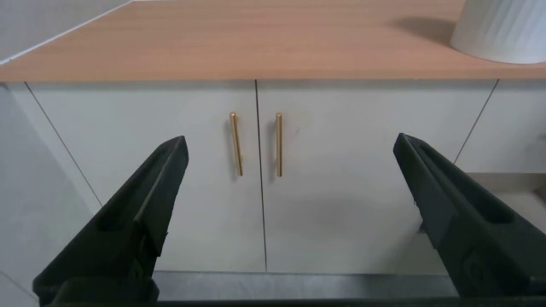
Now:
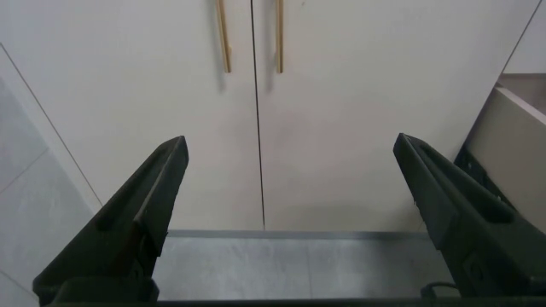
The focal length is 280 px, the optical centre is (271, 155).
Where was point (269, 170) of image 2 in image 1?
[271, 231]
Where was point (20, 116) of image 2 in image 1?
[76, 198]
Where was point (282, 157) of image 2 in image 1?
[282, 222]
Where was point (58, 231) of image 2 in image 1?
hidden
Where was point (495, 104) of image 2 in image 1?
hidden
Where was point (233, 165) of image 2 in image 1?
[242, 227]
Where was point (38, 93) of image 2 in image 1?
[91, 183]
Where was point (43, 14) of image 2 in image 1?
[103, 138]
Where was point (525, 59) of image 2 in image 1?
[467, 162]
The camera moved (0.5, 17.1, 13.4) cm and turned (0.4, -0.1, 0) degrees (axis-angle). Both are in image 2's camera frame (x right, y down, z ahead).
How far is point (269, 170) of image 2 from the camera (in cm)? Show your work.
In image 1: (271, 231)
Lens distortion: small
With the camera's turn undone = (271, 231) rotated by (-0.4, 0.1, 0) degrees = (271, 233)
Parallax in y = 233 − 170 = 63 px
Pixels from centre = 233 − 155 = 78 px
Depth = (focal length × move down − pixels from centre × move ahead) ÷ parallax = (280 × 17.1 − 78 × 13.4) ÷ 63 = (4788 − 1045.2) ÷ 63 = 3742.8 ÷ 63 = 59.4 cm
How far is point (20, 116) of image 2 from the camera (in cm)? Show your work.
In image 1: (76, 198)
Lens distortion: small
With the camera's turn undone = (76, 198) rotated by (-0.4, 0.1, 0) degrees = (77, 200)
Parallax in y = 200 − 116 = 84 px
Pixels from centre = 200 − 155 = 45 px
Depth = (focal length × move down − pixels from centre × move ahead) ÷ parallax = (280 × 17.1 − 45 × 13.4) ÷ 84 = (4788 − 603) ÷ 84 = 4185 ÷ 84 = 49.8 cm
